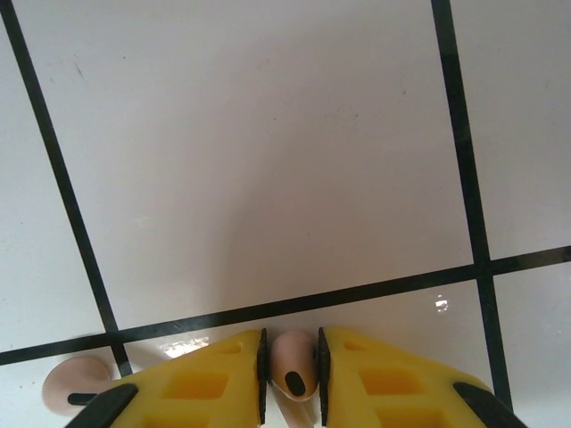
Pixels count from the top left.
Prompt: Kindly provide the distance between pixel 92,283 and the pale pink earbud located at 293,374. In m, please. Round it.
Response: 0.06 m

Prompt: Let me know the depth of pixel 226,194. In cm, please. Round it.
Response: 9 cm

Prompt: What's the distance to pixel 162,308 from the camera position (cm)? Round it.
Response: 10 cm

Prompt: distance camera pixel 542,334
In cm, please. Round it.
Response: 9 cm

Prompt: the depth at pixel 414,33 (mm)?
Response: 78 mm

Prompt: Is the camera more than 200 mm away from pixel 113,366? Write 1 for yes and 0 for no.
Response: 0

